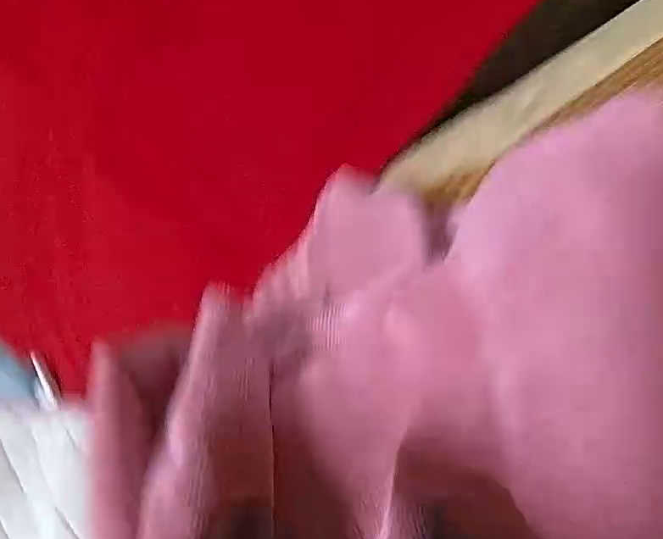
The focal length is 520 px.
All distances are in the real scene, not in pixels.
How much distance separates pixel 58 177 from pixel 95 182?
0.219 feet

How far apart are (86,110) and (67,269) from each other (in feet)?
0.77

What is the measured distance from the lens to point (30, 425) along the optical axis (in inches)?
30.59

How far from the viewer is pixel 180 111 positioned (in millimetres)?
411

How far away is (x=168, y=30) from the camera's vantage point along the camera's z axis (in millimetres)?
371

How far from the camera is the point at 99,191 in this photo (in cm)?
50.9

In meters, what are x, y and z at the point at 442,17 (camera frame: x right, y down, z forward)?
(0.062, -0.148, 0.273)

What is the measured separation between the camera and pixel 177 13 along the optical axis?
0.36 m

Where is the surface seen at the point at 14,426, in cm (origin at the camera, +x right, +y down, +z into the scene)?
(-57.5, 25.9, 78.5)

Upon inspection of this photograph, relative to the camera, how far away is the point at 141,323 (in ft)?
1.93

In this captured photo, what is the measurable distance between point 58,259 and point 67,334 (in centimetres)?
14.1

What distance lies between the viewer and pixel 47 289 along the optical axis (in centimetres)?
66.1

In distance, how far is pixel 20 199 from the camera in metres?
0.59

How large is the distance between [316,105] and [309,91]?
0.01m

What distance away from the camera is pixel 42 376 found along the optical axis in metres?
0.80

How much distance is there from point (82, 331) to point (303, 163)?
460 millimetres

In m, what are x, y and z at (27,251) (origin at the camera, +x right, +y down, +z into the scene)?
(-0.418, -0.042, 0.638)

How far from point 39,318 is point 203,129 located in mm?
499
